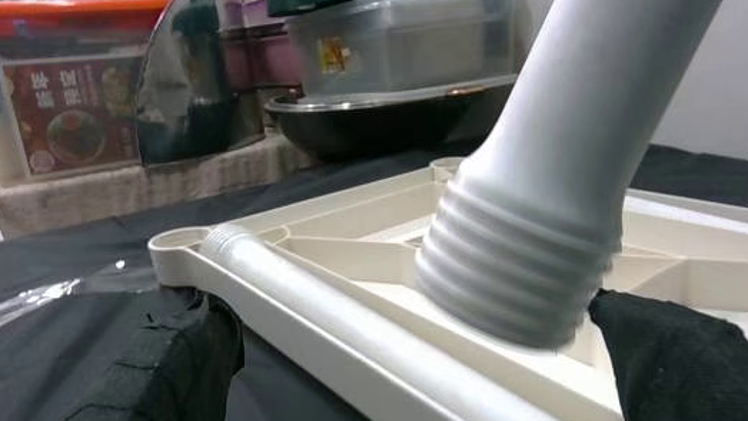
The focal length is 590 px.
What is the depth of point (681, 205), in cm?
43.6
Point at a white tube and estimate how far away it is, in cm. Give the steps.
Pixel: (524, 238)
Edge pixels: (523, 65), (654, 127)
Size in pixels = √((654 - 523)² + (127 - 65)²) = 145 px
Actual size ≈ 3.2 cm
Depth = focal length × actual size / size in pixels = 590 × 3.2 / 145 = 13.0 cm
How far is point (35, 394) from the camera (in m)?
0.332
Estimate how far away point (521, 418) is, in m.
0.225
